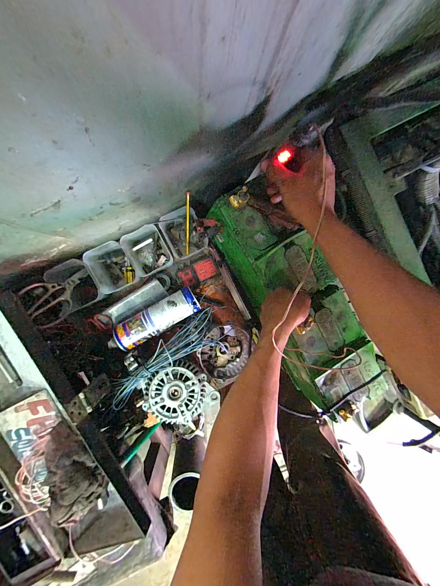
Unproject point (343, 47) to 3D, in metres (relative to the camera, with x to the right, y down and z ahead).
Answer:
(0.155, -0.307, 0.291)

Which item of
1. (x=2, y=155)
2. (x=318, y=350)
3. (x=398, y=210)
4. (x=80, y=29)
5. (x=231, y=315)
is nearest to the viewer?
(x=80, y=29)

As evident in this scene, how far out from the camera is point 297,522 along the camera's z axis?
47.6 centimetres

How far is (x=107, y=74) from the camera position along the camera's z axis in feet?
0.564

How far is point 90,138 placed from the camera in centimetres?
22.3

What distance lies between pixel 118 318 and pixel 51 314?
13.1 cm

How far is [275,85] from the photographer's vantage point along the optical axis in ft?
0.963

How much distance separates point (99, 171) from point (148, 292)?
0.327 m

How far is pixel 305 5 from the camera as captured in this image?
200 mm

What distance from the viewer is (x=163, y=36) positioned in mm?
166

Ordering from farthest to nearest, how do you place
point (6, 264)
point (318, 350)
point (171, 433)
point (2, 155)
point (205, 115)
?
point (171, 433) > point (318, 350) > point (6, 264) > point (205, 115) > point (2, 155)

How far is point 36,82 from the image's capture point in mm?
156

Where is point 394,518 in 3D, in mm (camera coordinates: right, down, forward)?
(820, 1061, 1146)

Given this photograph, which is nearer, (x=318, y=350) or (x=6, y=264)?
(x=6, y=264)

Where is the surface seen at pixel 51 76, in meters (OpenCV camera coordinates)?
(-0.112, -0.145, 0.156)

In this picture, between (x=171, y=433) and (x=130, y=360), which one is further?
(x=171, y=433)

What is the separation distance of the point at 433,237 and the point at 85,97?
48.9 centimetres

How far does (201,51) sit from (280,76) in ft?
0.458

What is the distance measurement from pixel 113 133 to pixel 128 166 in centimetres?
6.8

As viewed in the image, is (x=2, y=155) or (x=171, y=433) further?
(x=171, y=433)

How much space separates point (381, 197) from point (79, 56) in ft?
1.330

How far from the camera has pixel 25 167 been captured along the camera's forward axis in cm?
21.9

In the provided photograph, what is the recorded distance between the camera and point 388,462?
1173 millimetres
